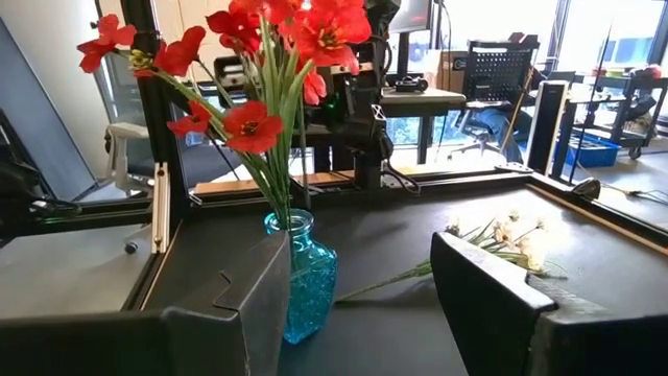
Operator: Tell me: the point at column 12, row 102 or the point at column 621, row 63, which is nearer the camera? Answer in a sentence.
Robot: Measured from the camera, the closer of the point at column 12, row 102 and the point at column 621, row 63 is the point at column 12, row 102.
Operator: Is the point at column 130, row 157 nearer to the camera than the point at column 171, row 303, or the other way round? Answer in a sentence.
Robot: Out of the point at column 171, row 303 and the point at column 130, row 157, closest to the camera is the point at column 171, row 303.
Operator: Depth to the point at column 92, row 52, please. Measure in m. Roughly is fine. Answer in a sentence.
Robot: Relative to the camera, the point at column 92, row 52 sits at a depth of 0.2 meters.
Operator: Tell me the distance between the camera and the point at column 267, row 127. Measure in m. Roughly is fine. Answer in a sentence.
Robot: The camera sees the point at column 267, row 127 at a depth of 0.2 meters.
